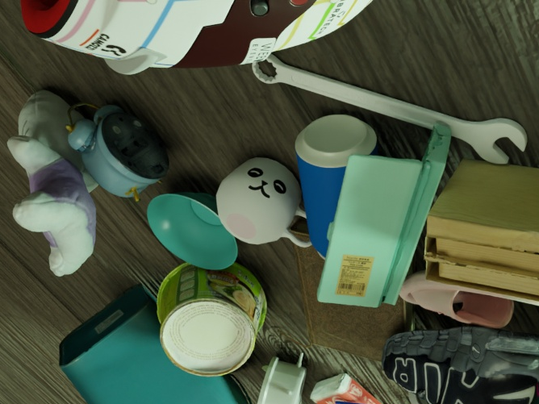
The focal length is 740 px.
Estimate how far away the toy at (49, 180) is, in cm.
84.1
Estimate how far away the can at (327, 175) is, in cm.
75.6
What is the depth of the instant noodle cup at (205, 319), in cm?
96.4
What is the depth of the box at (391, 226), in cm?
71.8
